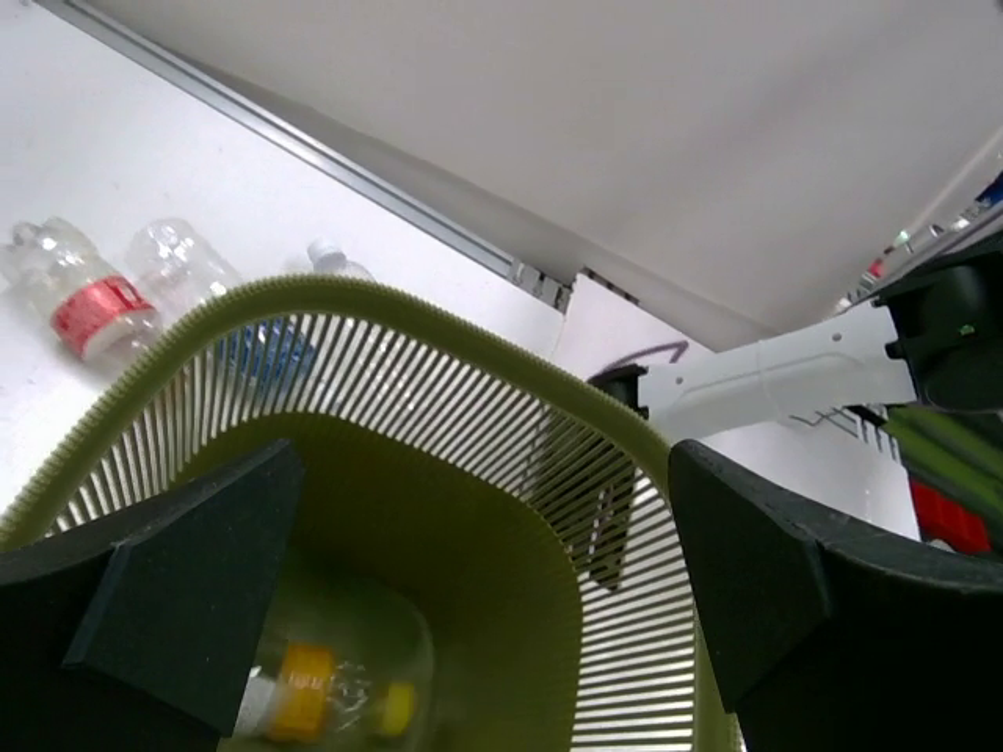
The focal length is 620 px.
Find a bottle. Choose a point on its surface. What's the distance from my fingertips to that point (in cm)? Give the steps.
Where the fingertips would meet: at (482, 451), depth ≈ 14.9 cm
Bottle: at (99, 314), depth ≈ 44.8 cm
Forward = object depth − fingertip depth = 44.8 − 14.9 = 29.9 cm
Right of the fingertips ≈ -29.4 cm
Down from the fingertips ≈ -6.8 cm
Total distance = √(forward² + right² + down²) = √(29.9² + (-29.4)² + (-6.8)²) = 42.5 cm
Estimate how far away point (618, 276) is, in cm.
81.4
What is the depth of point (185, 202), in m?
0.59
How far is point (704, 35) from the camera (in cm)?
59.9
